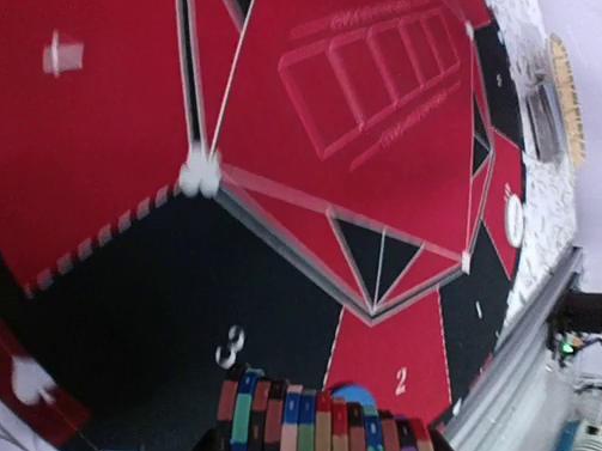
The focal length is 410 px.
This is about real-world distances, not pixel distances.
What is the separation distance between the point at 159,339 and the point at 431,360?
175 mm

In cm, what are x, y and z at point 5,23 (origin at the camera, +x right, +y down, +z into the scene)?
(-8.9, -6.1, 9.1)

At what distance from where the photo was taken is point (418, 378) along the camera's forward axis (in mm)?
225

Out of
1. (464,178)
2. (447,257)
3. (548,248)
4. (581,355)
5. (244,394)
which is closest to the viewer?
(244,394)

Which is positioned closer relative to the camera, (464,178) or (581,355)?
(464,178)

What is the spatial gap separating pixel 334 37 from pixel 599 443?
0.844 meters

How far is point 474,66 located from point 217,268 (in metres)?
0.284

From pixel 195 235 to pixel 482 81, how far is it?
291 millimetres

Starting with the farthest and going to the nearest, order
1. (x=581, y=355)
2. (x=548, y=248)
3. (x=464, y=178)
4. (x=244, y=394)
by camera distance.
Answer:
(x=581, y=355) → (x=548, y=248) → (x=464, y=178) → (x=244, y=394)

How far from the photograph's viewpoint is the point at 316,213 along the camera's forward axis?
0.174 metres

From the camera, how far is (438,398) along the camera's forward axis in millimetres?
243

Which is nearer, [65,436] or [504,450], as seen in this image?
[65,436]

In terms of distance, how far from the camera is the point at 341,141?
0.614ft

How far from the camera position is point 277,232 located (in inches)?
6.26

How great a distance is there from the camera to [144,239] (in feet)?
0.403

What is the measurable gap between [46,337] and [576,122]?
70.3 cm

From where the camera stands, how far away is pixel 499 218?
320mm

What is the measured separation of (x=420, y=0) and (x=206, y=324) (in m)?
0.254

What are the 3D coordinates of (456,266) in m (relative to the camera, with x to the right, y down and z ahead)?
(0.105, 0.027, 0.260)

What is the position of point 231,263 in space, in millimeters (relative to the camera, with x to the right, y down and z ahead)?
(-25, 14, 144)

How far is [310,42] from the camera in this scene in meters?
0.176

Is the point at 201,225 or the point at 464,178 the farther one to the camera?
the point at 464,178

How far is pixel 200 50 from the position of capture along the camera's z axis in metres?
0.138
